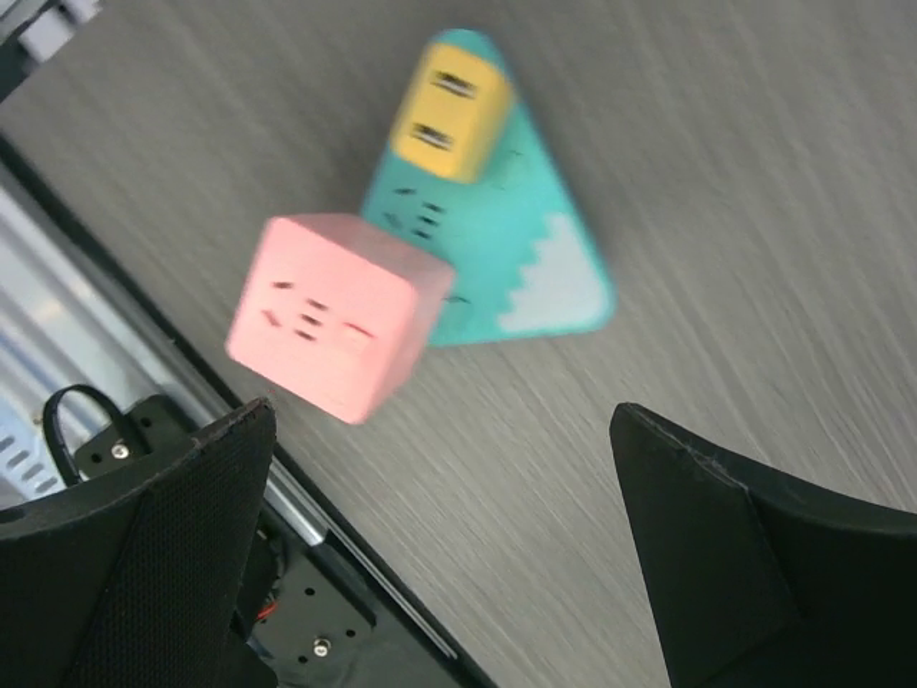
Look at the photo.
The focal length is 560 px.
If the image were flipped so that up becomes down, which side of the block at (500, 244) would the pink cube at (338, 316) be on, left or right?
left
If the arm slides the block at (500, 244) to the right in the image, does that move it toward or away from the pink cube at (338, 316)?
away from
